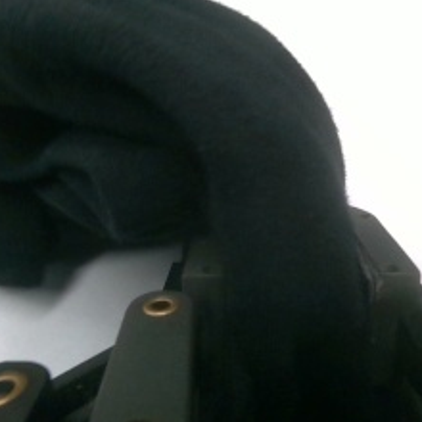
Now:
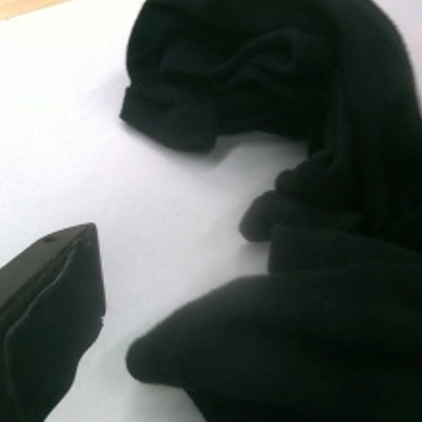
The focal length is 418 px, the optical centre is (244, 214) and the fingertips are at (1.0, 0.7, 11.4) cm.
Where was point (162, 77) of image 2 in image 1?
out of view
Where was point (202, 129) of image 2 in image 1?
[19, 258]
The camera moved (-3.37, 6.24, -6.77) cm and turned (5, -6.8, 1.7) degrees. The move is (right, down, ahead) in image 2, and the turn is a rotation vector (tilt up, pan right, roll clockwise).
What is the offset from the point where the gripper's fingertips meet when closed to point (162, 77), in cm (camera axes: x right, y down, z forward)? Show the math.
Match in image 1: out of view, so can't triangulate
Estimated depth ≈ 20.3 cm
Right of the camera = (x - centre x) · depth / focal length = (162 - 244) · 20.3 / 418 = -4.0 cm
Down from the camera = (y - centre y) · depth / focal length = (77 - 214) · 20.3 / 418 = -6.7 cm
Offset = (right, down, depth) - fingertips = (-4.0, -6.7, 20.3) - (1.0, 0.7, 11.4) = (-5.0, -7.4, 8.9) cm
Is that point where the fingertips would close? no
